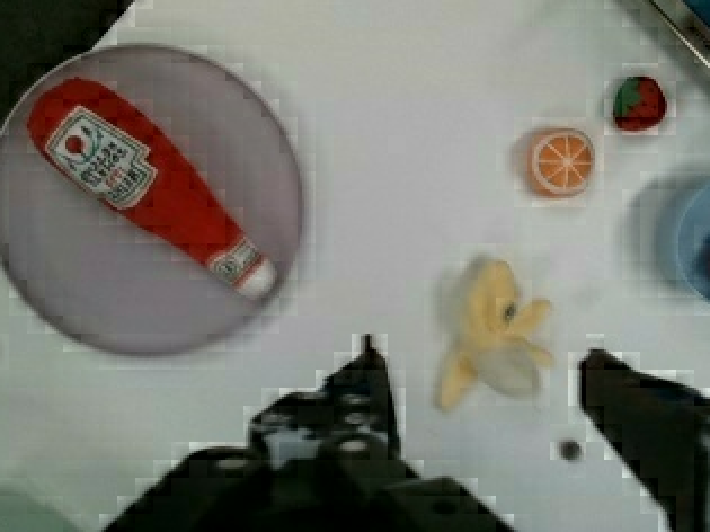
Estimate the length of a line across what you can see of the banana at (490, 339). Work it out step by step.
Actual size ≈ 7.7 cm
Opposite edges: (452, 331), (547, 351)
Apparent size = √((547 − 452)² + (351 − 331)²) = 97 px
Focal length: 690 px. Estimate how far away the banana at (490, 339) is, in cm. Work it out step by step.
Distance = focal length × actual size / apparent size = 690 × 7.7 / 97 = 54.8 cm
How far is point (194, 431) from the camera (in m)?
0.553
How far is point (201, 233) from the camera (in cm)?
51.4
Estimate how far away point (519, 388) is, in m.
0.549
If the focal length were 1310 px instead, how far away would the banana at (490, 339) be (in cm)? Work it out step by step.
Distance = focal length × actual size / apparent size = 1310 × 7.7 / 97 = 104.0 cm
